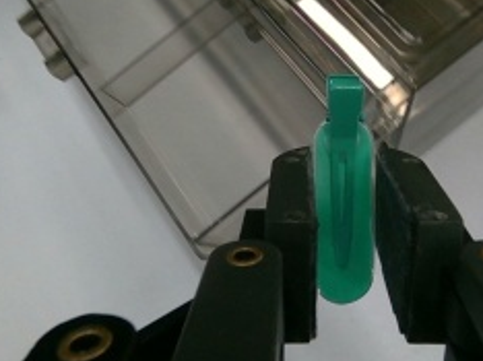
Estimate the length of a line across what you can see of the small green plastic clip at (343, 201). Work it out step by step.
Real size ≈ 5.0 cm
Edges: (341, 75), (346, 302)
Size in the image = sqrt((346 - 341)^2 + (302 - 75)^2) = 227 px
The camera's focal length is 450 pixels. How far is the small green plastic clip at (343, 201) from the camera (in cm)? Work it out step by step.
Depth = focal length * real size / size in the image = 450 * 5.0 / 227 = 9.9 cm
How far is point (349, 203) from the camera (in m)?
0.097
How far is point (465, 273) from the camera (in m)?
0.071
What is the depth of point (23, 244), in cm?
24.1
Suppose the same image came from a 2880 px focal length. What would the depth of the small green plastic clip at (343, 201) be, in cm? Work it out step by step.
Depth = focal length * real size / size in the image = 2880 * 5.0 / 227 = 63.4 cm
